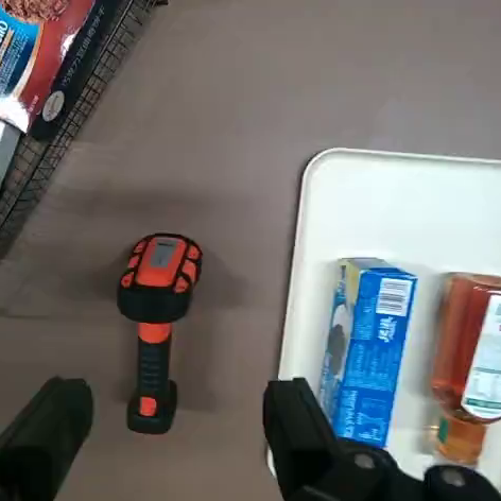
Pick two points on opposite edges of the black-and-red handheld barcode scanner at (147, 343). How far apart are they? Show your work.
Physical span ≈ 19.8 cm
Edges: (132, 428), (168, 233)
Apparent span = sqrt((168 - 132)^2 + (428 - 233)^2) = 198 px
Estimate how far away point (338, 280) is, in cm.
42.8
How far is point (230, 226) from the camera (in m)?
0.432
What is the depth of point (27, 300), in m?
0.470
